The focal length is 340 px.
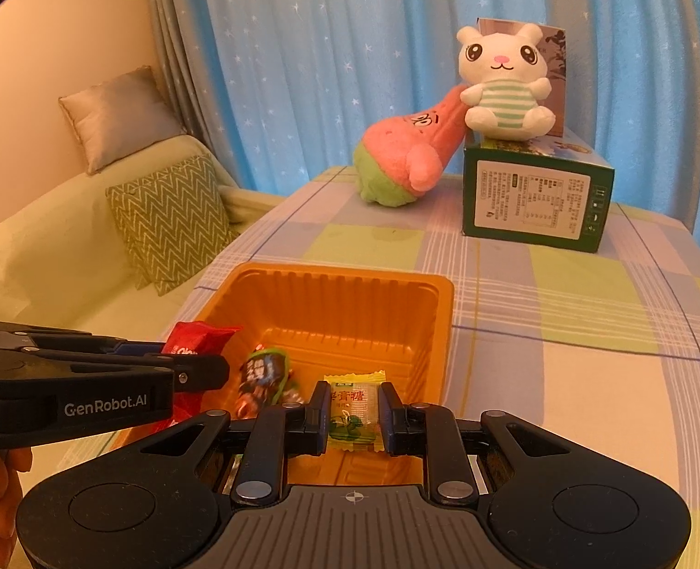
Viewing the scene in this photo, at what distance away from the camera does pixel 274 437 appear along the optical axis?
7.5 centimetres

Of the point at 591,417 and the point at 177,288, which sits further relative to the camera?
the point at 177,288

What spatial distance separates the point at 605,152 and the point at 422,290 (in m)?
0.639

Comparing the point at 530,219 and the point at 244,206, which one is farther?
the point at 244,206

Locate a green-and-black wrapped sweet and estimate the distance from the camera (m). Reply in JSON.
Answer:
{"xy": [262, 371], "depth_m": 0.281}

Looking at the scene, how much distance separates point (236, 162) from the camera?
1.316 meters

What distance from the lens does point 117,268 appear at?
1056 mm

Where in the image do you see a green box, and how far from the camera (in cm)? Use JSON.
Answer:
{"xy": [534, 201], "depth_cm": 39.0}

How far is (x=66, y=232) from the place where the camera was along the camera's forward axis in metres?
0.858

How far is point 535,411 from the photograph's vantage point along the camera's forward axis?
0.242m

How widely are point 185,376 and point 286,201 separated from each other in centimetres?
51.7

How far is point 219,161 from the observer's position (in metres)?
1.323

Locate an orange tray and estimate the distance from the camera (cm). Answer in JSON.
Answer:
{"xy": [391, 289], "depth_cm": 30.0}

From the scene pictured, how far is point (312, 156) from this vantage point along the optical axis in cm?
110.7

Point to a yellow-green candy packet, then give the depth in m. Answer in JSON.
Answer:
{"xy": [353, 411], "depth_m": 0.133}

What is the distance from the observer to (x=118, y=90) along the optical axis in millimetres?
981

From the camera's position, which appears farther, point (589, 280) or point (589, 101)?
point (589, 101)

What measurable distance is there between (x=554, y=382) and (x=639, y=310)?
6.89 inches

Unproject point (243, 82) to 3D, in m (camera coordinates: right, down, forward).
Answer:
(-0.379, -0.730, 1.045)

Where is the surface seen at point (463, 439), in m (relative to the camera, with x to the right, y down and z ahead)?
(0.031, 0.042, 0.084)

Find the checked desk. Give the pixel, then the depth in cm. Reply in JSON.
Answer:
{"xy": [584, 321], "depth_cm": 30.5}

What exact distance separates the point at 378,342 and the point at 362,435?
0.197 metres
